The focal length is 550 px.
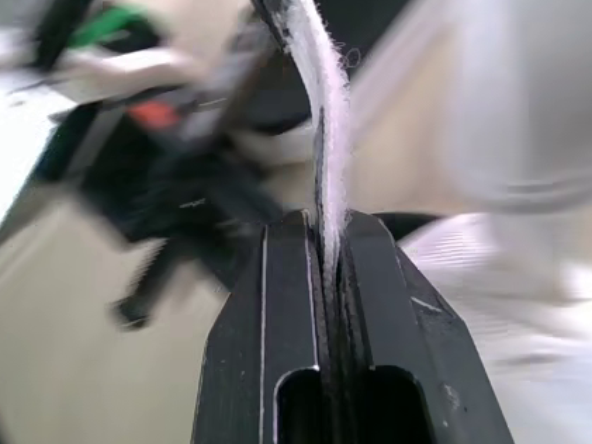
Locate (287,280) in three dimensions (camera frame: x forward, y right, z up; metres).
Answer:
(0.073, -0.001, -0.008)

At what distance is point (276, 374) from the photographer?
0.202 ft

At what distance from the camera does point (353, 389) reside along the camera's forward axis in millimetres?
66

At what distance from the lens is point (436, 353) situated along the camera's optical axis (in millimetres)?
65

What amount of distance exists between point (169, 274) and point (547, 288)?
122 millimetres

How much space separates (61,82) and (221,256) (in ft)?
0.226

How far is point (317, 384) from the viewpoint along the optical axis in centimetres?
6.3

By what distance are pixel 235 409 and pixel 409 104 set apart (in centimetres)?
17.6

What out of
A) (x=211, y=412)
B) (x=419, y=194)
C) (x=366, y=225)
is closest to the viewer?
(x=211, y=412)

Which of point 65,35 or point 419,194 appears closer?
point 65,35

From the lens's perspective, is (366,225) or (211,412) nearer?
(211,412)

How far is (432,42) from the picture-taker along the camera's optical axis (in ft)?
0.706

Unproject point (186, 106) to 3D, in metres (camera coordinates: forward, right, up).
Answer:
(0.164, -0.033, 0.035)

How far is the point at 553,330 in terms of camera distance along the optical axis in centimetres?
16.0

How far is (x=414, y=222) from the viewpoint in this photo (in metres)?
0.196

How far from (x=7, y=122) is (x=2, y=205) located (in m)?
0.018

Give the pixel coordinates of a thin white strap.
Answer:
(312, 55)

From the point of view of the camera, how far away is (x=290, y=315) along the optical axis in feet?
0.224
